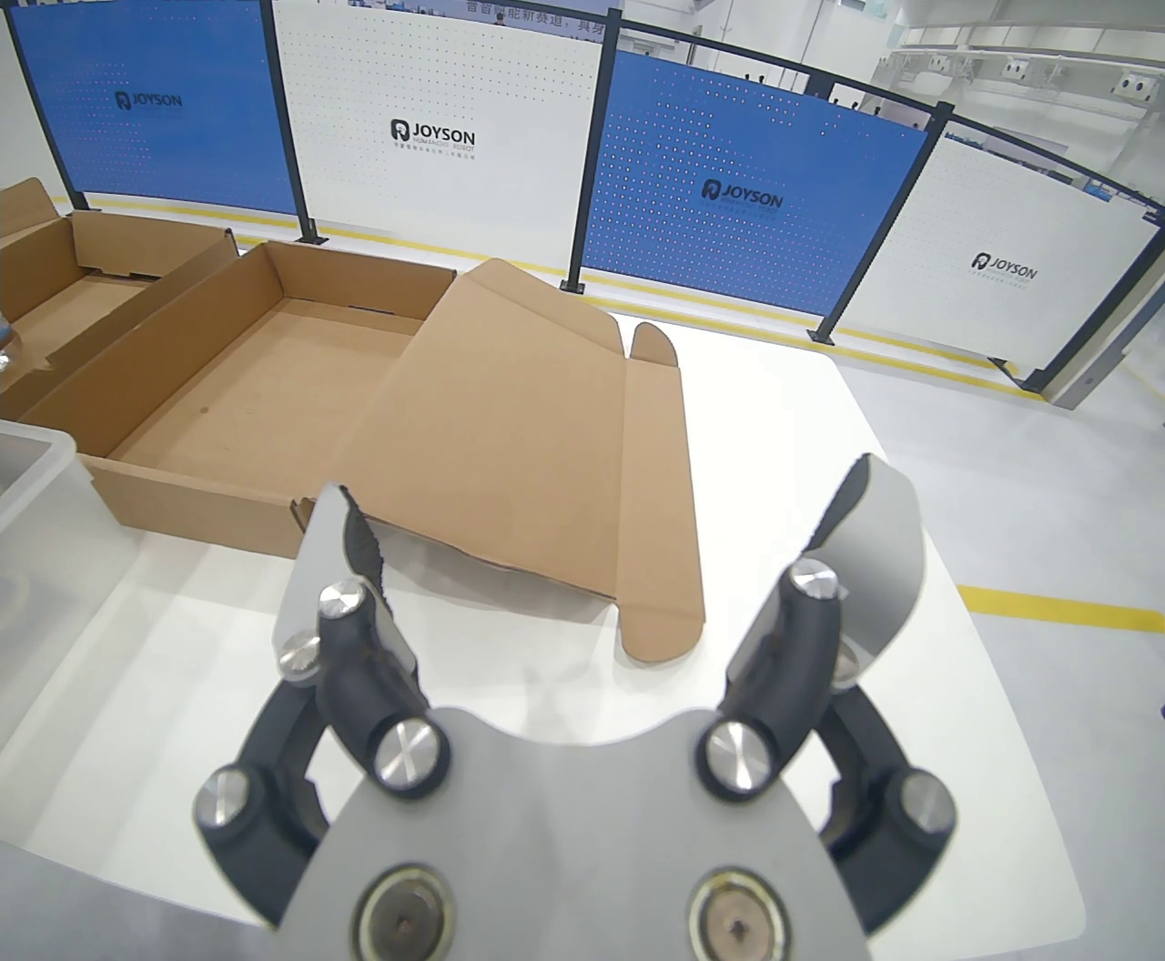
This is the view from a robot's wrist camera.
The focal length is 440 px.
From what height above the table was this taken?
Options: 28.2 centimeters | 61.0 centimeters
28.2 centimeters
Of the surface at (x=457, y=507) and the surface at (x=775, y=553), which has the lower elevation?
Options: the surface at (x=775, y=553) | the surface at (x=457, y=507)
the surface at (x=775, y=553)
